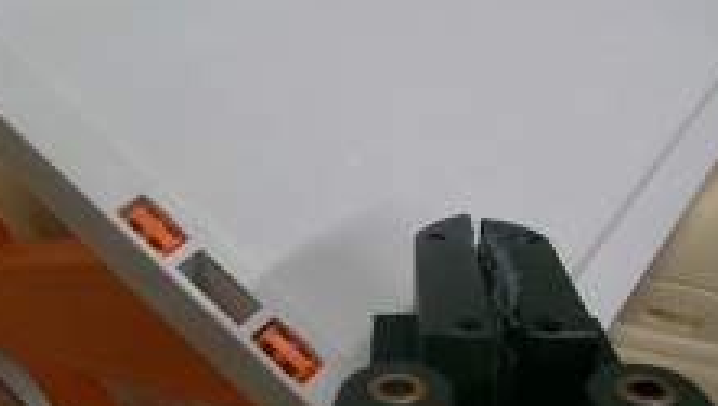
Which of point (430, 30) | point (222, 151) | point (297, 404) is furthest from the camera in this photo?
point (430, 30)

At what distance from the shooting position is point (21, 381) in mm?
239

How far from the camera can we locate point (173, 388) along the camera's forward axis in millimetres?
132

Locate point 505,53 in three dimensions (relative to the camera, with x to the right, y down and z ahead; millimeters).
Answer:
(32, -32, 153)

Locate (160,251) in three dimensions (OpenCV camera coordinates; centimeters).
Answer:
(-2.8, 0.7, 10.3)

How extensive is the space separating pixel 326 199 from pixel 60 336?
77mm

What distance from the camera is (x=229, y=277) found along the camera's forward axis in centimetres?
10.2

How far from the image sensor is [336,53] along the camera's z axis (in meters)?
0.14

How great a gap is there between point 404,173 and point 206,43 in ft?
0.14

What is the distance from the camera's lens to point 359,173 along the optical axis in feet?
0.41

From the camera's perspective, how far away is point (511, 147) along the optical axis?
137mm

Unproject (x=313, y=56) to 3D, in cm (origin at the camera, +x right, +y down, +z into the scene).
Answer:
(-0.8, -2.7, 13.6)

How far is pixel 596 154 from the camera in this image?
143 mm

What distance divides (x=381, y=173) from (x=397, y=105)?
0.057 ft

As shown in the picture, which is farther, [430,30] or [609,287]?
[430,30]

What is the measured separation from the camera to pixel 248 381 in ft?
0.33

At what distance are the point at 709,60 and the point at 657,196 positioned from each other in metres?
0.06

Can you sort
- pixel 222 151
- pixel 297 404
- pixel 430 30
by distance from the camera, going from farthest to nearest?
pixel 430 30
pixel 222 151
pixel 297 404

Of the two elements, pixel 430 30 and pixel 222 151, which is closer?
pixel 222 151

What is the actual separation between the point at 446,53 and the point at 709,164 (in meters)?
0.06

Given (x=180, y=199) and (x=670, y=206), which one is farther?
(x=670, y=206)

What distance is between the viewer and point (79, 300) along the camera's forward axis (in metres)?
0.14
